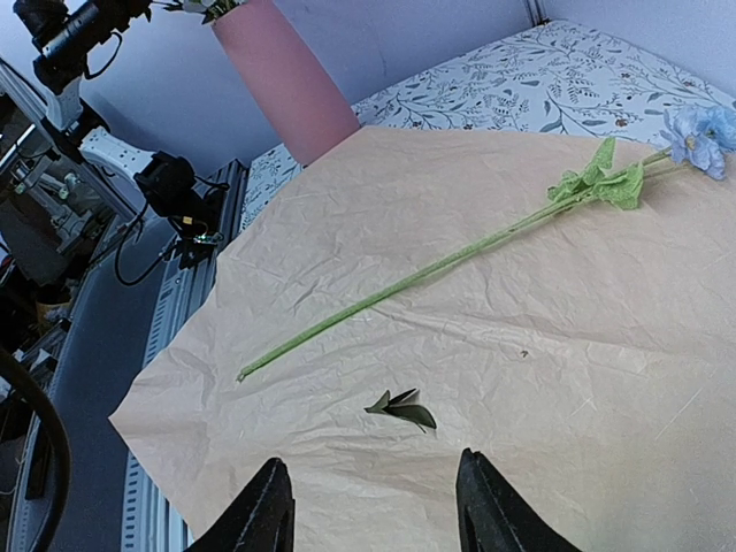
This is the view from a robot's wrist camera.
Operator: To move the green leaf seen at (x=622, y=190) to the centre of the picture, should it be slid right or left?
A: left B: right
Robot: A
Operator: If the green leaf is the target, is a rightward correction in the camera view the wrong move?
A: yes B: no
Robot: B
